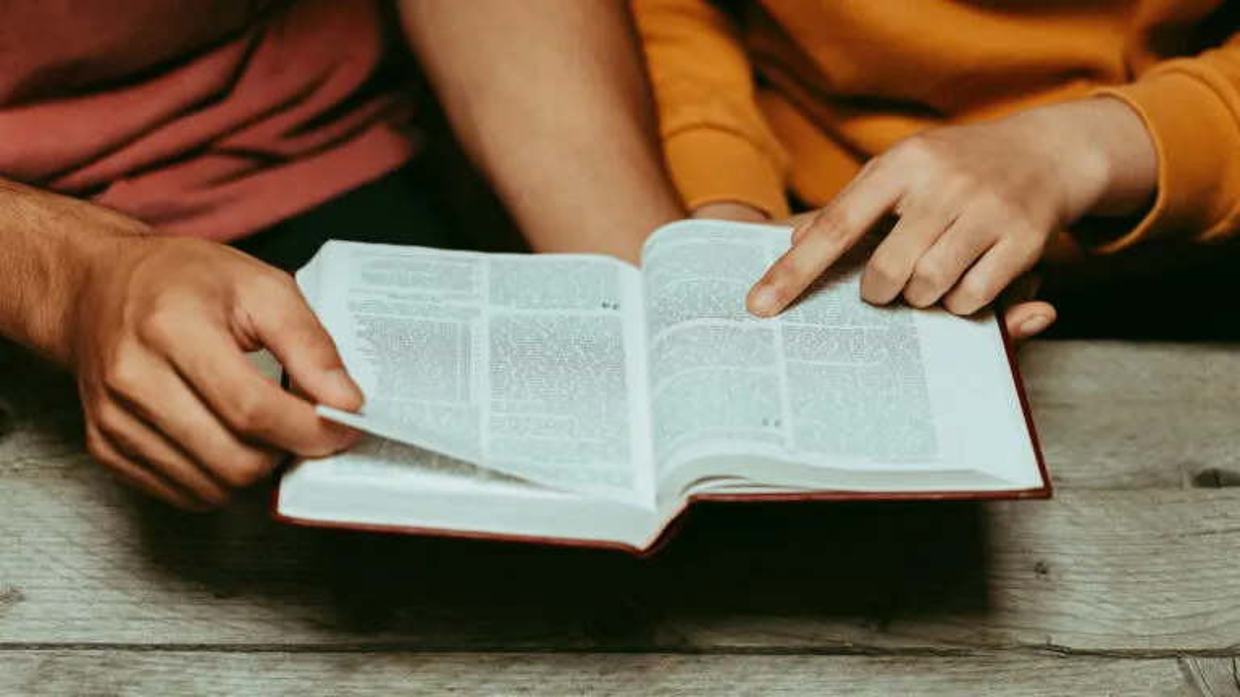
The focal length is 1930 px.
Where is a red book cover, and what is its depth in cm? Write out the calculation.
Location: (737, 497)
Edge pixels: (278, 517), (1040, 459)
Apparent span = √((1040 − 278)² + (517 − 459)²) = 764 px
Actual span ≈ 27.8 cm
Distance from the camera = focal length × actual span ÷ apparent span = 1930 × 27.8 ÷ 764 = 70.2 cm
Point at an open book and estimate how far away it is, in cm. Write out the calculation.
Location: (643, 389)
Edge pixels: (320, 409), (1017, 396)
Apparent span = √((1017 − 320)² + (409 − 396)²) = 697 px
Actual span ≈ 26.6 cm
Distance from the camera = focal length × actual span ÷ apparent span = 1930 × 26.6 ÷ 697 = 73.7 cm
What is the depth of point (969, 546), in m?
0.809
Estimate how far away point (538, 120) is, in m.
0.908
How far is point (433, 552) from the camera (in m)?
0.795
